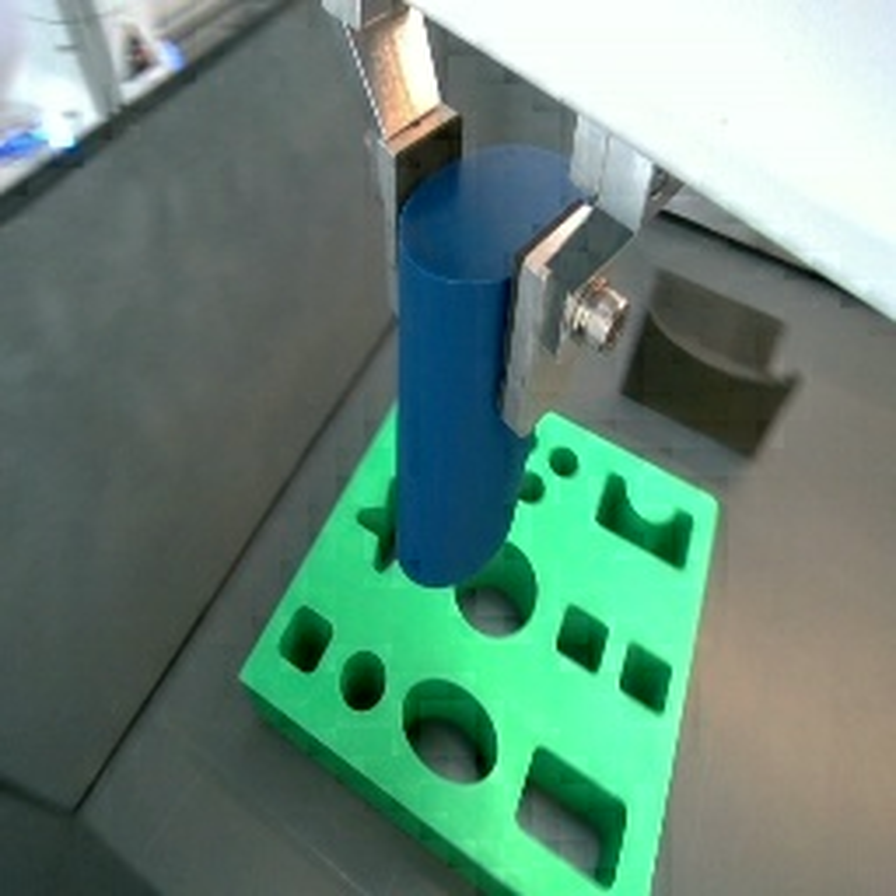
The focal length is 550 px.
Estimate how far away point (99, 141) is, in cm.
36.3
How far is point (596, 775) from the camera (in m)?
0.292
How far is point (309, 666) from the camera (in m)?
0.362
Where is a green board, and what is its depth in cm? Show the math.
Pixel: (519, 719)
Endpoints: (317, 544), (678, 736)
Size in pixels = sqrt((678 - 317)^2 + (736 - 544)^2) = 409 px
Real size ≈ 22.9 cm
Depth = focal length * real size / size in pixels = 550 * 22.9 / 409 = 30.8 cm
